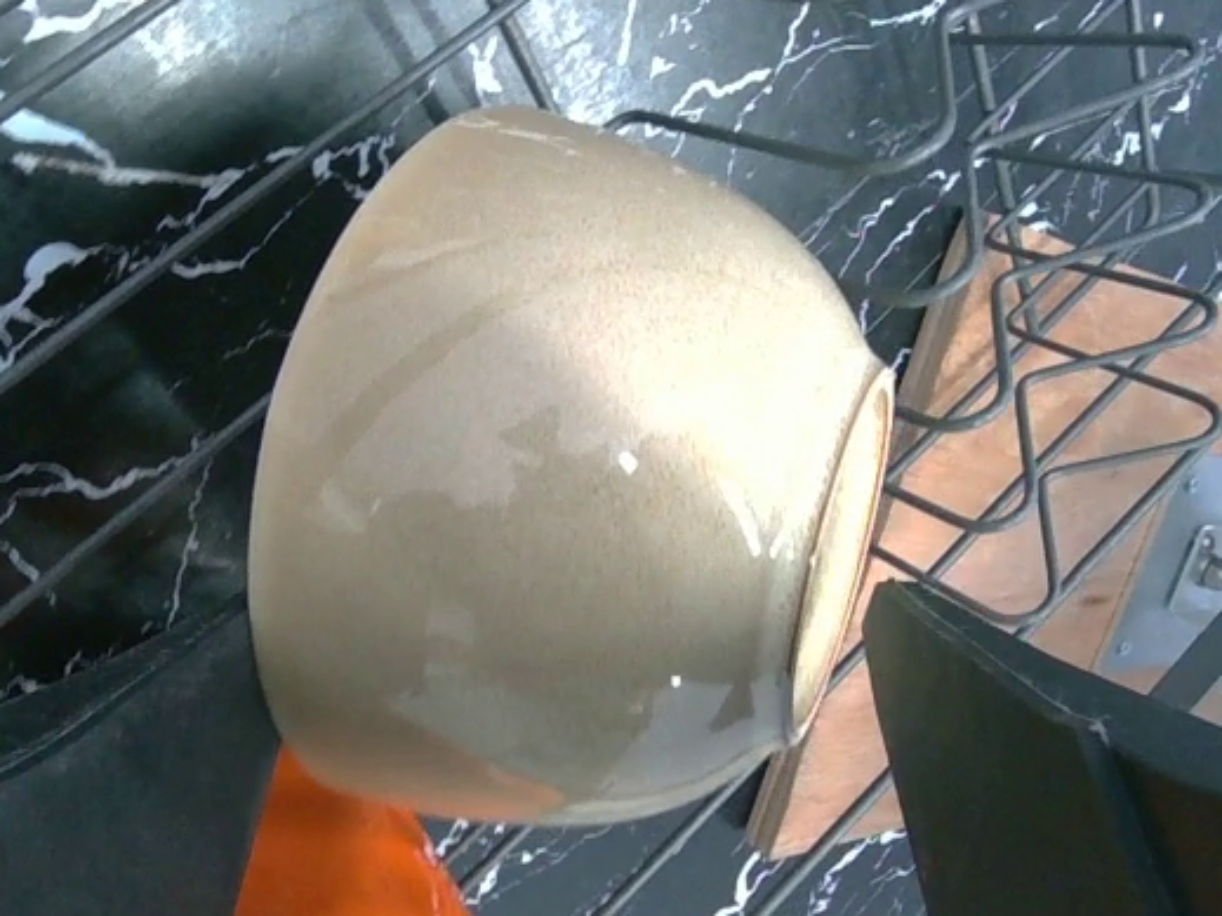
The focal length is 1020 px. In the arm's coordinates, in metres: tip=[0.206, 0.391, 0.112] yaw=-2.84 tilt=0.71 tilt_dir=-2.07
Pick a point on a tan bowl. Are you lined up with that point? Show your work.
Tan bowl: at (582, 410)
Spot straight below the gripper: (582, 600)
Offset right in the picture ≈ -0.013 m
Offset up in the picture ≈ 0.039 m
Picture right, in the arm's axes = (cos(yaw), sin(yaw)) = (cos(-2.84), sin(-2.84)) = (-0.955, -0.297)
Picture up, in the arm's axes = (-sin(yaw), cos(yaw)) = (0.297, -0.955)
Move = offset right · picture right + offset up · picture up = -0.013 · (-0.955, -0.297) + 0.039 · (0.297, -0.955) = (0.024, -0.033) m
Goal = tip + move = (0.206, 0.391) + (0.024, -0.033) = (0.230, 0.358) m
Length of the move = √(0.024² + (-0.033)²) = 0.041 m
Lined up (within 0.02 m)? 0.041 ≥ 0.02, so no
